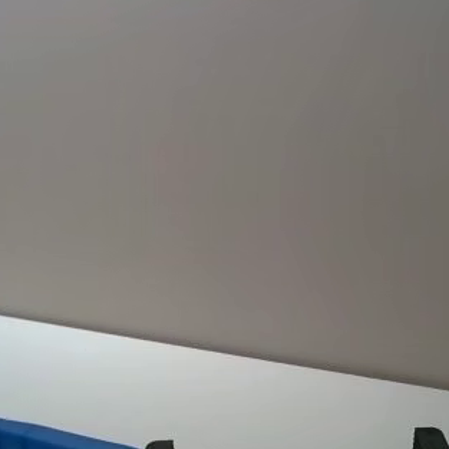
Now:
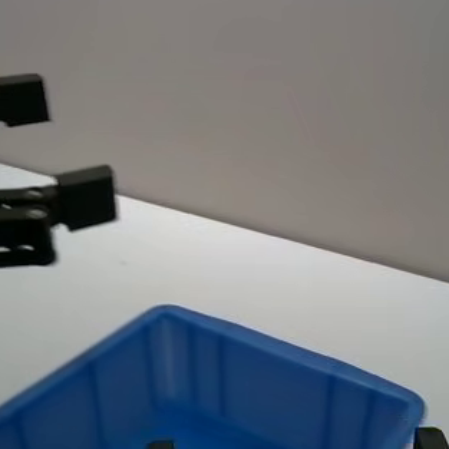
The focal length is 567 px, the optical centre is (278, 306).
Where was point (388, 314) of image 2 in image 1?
[205, 395]
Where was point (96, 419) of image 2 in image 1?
out of view
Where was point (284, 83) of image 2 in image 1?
[98, 200]
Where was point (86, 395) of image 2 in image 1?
out of view
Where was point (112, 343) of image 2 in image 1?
out of view
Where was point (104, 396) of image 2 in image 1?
out of view
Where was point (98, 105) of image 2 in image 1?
out of view
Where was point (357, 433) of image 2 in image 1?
out of view
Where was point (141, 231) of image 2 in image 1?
out of view
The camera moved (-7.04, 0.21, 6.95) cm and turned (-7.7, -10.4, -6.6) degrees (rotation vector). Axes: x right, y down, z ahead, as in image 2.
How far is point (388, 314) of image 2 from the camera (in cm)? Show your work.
Match in image 1: (205, 395)
Lens distortion: small
With the camera's turn undone = (205, 395) rotated by (7.7, 10.4, 6.6) degrees = (303, 315)
Disparity in x = 303 - 388 = -85 px
Pixels from centre = 303 - 278 = 25 px
Depth = (focal length * move right - pixels from centre * move ahead) / disparity = (567 * (-7.04) - 25 * 6.95) / (-85) = (-3991.68 - 173.75) / (-85) = -4165.43 / (-85) = 49.0 cm
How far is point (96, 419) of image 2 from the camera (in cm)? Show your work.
Match in image 1: out of view, so can't triangulate
Depth by eye ≈ 32.3 cm
